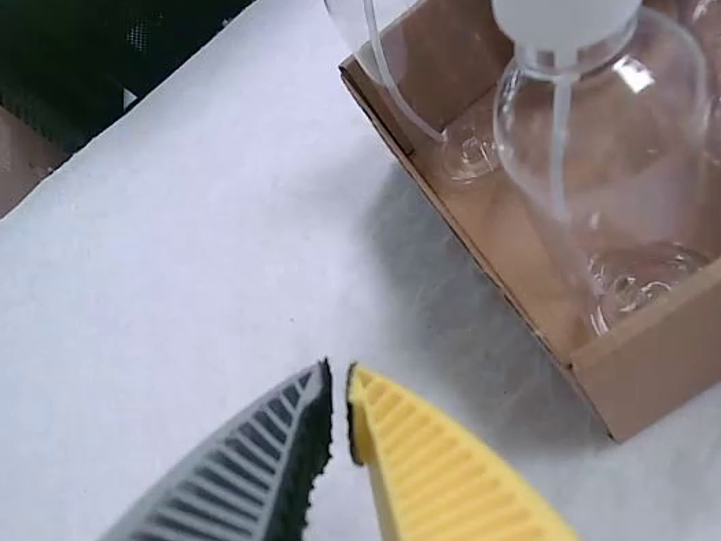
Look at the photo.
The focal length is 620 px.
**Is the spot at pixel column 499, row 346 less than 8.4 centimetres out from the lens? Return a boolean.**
False

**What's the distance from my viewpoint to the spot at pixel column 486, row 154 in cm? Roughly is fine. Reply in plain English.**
Depth: 21 centimetres.

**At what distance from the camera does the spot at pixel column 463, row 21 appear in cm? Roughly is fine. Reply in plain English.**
That's 19 centimetres.

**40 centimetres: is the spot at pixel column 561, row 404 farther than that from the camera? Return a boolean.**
False

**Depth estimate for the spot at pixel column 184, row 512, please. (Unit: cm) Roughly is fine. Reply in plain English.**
I'd say 9 centimetres.

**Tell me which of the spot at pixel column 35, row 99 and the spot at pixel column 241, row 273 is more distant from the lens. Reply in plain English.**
That would be the spot at pixel column 35, row 99.

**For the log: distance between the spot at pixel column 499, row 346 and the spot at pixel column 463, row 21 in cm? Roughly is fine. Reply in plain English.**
Straight line: 10 centimetres.

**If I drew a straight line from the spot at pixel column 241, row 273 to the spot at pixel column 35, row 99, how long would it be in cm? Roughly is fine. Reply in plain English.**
approx 68 centimetres

